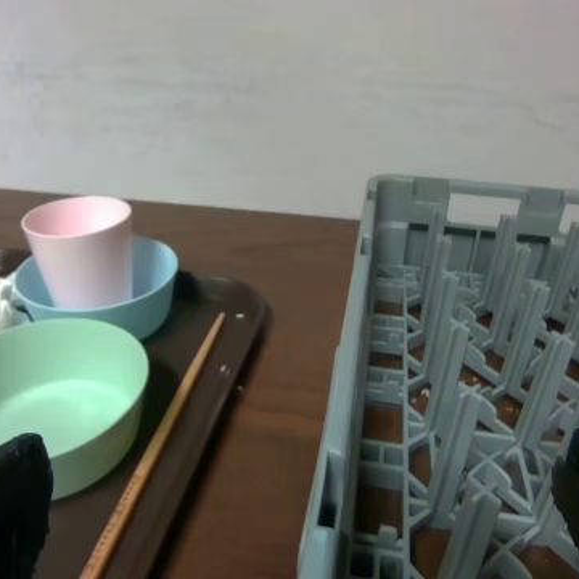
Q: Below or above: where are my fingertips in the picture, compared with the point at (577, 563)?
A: In the picture, the fingertips are above the point at (577, 563).
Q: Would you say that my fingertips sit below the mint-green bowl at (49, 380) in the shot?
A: Yes.
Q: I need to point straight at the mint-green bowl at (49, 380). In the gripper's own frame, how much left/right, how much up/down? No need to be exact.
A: Move 16 cm to the left and 12 cm down.
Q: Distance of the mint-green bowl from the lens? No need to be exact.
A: 34 cm, roughly.
